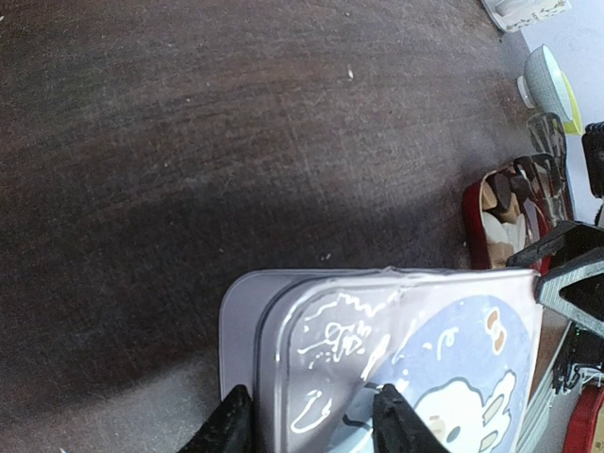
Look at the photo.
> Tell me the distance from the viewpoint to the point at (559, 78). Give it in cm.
about 33.1 centimetres
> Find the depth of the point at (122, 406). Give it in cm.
about 10.4 centimetres
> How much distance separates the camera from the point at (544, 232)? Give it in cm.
about 28.2 centimetres
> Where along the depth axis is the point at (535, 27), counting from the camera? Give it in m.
about 0.432 metres
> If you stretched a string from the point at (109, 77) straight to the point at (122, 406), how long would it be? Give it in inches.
about 5.5 inches
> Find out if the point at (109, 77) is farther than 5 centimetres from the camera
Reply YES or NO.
YES
